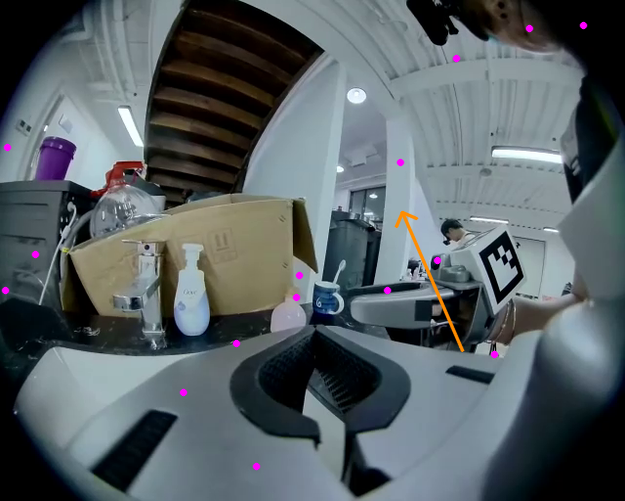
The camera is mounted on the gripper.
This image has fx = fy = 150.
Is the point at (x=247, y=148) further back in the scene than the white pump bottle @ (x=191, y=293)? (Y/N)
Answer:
Y
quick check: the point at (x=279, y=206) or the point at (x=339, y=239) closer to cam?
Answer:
point at (x=279, y=206)
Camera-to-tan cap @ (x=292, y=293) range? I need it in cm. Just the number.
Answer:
29.8
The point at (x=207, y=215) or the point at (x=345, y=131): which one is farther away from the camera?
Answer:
point at (x=345, y=131)
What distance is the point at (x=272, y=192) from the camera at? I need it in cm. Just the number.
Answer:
125.3
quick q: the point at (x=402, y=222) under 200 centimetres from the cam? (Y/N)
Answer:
Y
